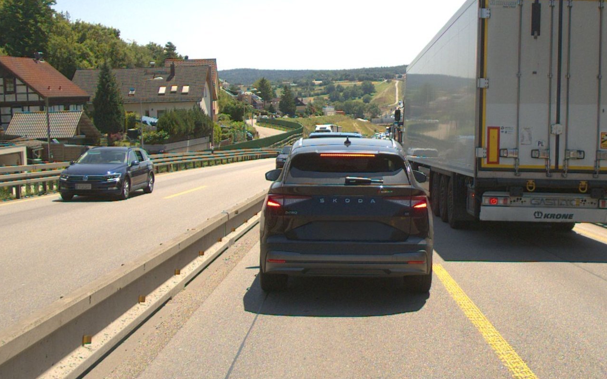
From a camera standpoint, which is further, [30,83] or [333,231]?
[30,83]

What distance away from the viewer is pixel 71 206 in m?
20.1

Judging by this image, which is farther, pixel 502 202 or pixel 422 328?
pixel 502 202

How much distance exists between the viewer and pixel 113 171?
23.0 m

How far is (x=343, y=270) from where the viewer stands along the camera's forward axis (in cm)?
727

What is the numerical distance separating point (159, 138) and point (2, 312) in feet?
228

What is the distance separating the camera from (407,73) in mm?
25152

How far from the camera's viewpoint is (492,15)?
11415mm

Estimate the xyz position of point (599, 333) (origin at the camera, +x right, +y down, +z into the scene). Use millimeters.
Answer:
(2500, 1161, 6440)

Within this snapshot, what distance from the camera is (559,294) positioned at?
8048 millimetres

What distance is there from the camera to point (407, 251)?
7.18 meters

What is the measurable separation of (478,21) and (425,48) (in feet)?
25.5

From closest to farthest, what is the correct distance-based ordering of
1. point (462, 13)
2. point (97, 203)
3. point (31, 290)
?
1. point (31, 290)
2. point (462, 13)
3. point (97, 203)

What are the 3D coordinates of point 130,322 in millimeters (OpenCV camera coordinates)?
(-1400, 1030, 6454)

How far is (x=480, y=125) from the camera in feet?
38.5

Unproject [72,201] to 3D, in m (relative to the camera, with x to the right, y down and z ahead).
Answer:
(-6.36, 0.31, 21.96)

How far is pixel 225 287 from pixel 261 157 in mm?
63454

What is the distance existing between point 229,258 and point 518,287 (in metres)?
4.13

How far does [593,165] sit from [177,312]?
7.12m

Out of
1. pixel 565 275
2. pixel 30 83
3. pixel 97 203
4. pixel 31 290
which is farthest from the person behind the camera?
pixel 30 83

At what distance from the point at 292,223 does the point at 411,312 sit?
1367 millimetres

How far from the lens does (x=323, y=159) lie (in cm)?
744

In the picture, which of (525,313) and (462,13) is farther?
(462,13)
